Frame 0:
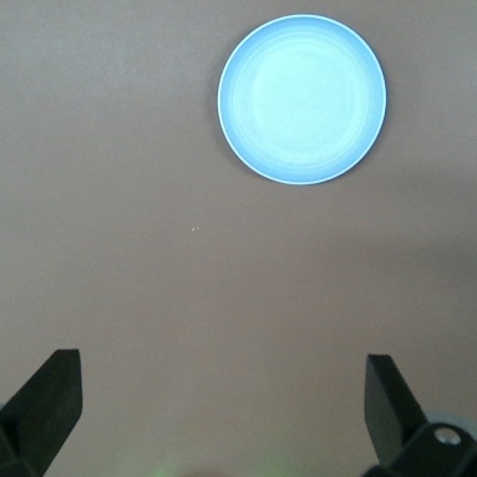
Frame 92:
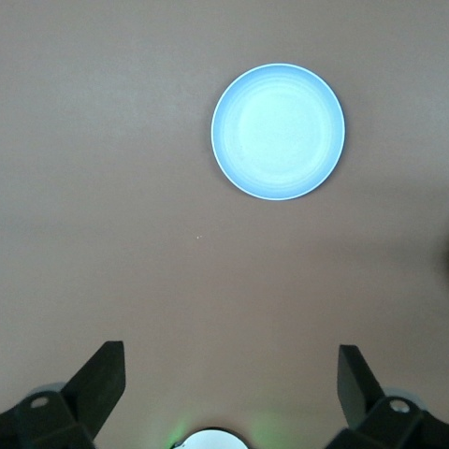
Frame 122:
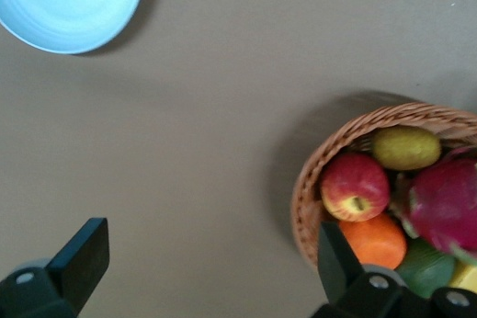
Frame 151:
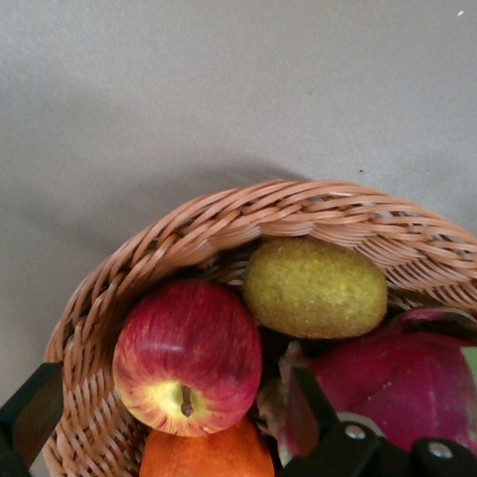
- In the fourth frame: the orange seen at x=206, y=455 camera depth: 7.2 in.
